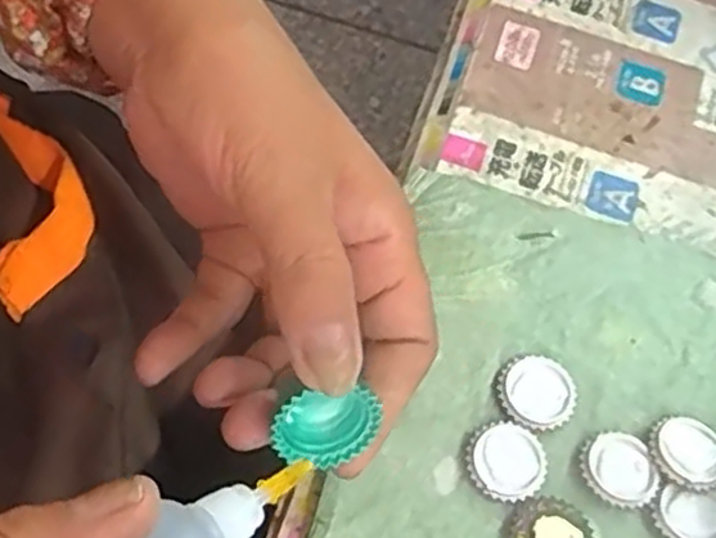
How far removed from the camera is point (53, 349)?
1.138ft

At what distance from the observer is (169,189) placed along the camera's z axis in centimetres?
29.3

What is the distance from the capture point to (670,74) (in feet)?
1.309

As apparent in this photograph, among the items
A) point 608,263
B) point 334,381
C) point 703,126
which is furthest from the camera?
point 703,126

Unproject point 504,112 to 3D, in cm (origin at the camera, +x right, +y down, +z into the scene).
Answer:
(6.0, -6.4, 37.8)

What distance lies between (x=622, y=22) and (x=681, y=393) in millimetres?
174

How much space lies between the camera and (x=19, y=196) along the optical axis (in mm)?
362

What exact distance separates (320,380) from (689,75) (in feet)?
0.825

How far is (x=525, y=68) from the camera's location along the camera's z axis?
0.390m

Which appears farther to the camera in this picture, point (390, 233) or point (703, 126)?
point (703, 126)

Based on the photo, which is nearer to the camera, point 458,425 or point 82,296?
point 458,425

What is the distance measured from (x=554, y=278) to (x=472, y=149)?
0.064 metres

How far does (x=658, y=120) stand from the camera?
38.8 centimetres

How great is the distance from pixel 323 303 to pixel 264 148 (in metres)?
0.044

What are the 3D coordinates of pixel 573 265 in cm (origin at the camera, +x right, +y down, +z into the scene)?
(8.3, -0.1, 34.8)

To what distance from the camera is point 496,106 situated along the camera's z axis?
0.379 m

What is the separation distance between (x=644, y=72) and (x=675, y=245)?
3.28 inches

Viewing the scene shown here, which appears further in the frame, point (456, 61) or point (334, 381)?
point (456, 61)

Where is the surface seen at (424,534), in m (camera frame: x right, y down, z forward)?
(0.023, 0.091, 0.294)

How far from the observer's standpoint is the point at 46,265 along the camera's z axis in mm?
340

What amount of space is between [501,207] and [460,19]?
0.102 m

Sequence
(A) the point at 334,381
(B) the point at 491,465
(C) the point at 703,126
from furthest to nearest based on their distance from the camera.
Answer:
(C) the point at 703,126
(B) the point at 491,465
(A) the point at 334,381

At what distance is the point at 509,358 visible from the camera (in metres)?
0.326
